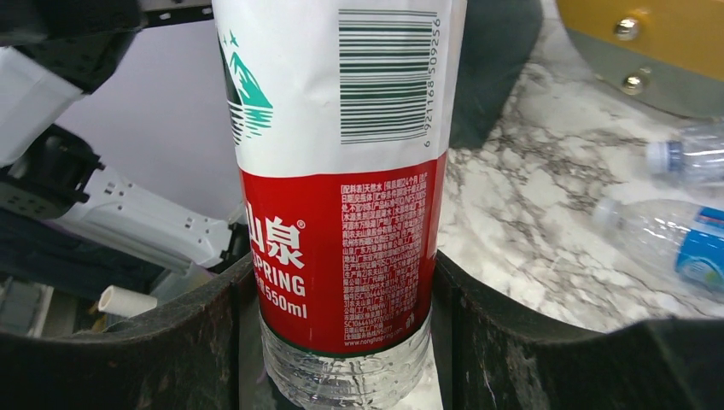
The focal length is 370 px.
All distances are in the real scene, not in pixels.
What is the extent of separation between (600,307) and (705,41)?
25.0cm

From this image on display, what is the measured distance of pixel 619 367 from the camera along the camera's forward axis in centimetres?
4.2

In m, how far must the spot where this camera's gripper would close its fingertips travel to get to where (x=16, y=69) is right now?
0.310

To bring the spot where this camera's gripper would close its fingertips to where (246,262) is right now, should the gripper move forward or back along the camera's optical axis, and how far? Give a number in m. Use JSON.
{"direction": "back", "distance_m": 0.027}

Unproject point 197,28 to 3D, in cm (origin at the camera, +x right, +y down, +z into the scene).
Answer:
(-29.7, -31.8, 65.2)

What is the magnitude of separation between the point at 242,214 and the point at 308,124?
0.834 metres

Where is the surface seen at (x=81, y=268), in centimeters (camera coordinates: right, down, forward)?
(-64.3, 13.9, 83.0)

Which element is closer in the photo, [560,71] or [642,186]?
[642,186]

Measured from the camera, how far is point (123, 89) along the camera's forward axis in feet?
2.163

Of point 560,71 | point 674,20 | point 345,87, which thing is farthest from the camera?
point 560,71

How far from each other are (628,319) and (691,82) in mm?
229

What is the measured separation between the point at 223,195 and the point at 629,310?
78.5 cm

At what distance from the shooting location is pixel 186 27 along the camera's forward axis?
0.645m

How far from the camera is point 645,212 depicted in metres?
0.345

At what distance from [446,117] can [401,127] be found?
15 mm

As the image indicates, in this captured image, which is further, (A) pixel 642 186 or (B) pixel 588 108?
(B) pixel 588 108

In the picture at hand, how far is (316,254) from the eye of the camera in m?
0.088

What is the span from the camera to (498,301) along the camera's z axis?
8.9cm

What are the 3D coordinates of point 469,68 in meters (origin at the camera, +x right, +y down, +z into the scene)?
(0.136, -0.181, 0.481)

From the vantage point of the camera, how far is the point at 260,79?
7.4cm

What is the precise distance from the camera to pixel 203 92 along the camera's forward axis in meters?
0.717

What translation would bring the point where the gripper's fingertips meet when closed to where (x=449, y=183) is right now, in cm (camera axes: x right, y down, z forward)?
(13.4, -5.5, 40.7)

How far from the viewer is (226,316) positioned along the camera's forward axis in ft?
0.309

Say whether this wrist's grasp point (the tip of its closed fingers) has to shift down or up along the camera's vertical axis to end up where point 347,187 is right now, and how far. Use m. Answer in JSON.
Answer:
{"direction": "up", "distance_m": 0.023}

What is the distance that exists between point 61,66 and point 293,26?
30.0 centimetres

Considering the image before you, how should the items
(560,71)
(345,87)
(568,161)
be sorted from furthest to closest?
(560,71)
(568,161)
(345,87)

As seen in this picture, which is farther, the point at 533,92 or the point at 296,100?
the point at 533,92
